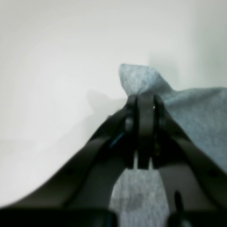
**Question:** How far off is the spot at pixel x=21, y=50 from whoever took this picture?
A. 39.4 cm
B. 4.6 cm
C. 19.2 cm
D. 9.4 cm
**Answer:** C

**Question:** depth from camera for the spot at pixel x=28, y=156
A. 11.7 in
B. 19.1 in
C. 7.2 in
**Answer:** C

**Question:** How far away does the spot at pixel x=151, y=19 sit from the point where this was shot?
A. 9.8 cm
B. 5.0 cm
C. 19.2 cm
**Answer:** C

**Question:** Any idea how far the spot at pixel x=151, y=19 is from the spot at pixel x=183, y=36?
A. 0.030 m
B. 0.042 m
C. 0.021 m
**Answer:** B

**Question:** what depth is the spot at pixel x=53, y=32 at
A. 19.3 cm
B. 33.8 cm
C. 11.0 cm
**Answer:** A

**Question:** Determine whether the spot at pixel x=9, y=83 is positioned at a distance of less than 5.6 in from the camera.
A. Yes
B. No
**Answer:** B

